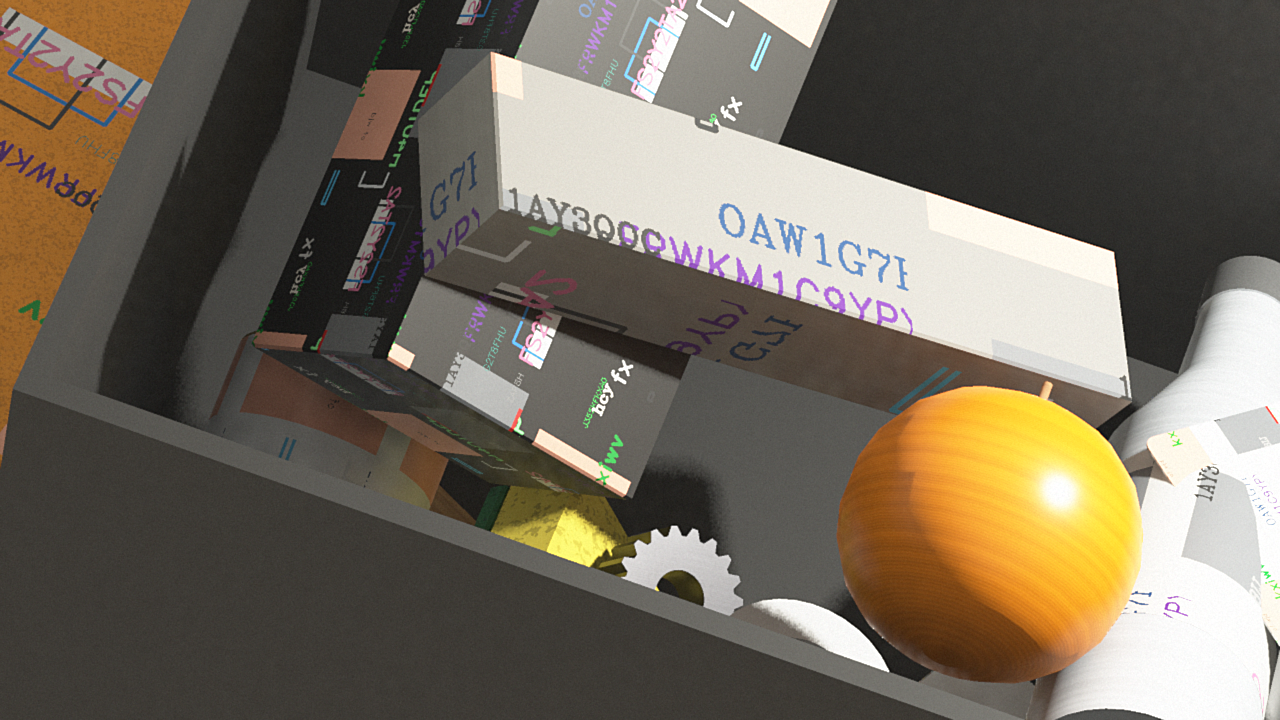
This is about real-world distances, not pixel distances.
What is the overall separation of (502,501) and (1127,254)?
0.730ft

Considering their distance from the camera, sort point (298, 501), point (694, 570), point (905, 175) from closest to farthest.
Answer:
point (298, 501) < point (694, 570) < point (905, 175)

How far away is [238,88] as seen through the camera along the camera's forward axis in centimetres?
149.5

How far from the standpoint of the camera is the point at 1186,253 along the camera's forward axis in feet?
5.26

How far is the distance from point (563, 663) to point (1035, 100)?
1.027 feet

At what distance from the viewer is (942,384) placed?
4.722 feet

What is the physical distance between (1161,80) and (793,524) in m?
0.17

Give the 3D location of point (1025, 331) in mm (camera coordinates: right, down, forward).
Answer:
(103, -8, 1441)

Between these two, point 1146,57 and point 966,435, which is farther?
point 1146,57

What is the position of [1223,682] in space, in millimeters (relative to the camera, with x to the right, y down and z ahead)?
(150, 83, 1394)

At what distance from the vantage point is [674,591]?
5.153 ft

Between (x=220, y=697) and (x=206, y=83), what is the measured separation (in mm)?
162

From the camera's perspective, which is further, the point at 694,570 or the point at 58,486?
the point at 694,570

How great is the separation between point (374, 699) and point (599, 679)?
68mm

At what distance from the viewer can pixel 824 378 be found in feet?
4.70

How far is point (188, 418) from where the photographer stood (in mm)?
1574

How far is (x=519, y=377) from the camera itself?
1.40 m

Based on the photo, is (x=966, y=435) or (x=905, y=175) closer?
(x=966, y=435)

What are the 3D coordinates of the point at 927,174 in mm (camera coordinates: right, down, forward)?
(86, -55, 1610)

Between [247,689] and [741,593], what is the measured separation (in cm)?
23.3

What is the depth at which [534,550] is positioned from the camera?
130.8 centimetres

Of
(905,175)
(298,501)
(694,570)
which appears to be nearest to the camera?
(298,501)

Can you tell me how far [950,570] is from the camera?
1356mm
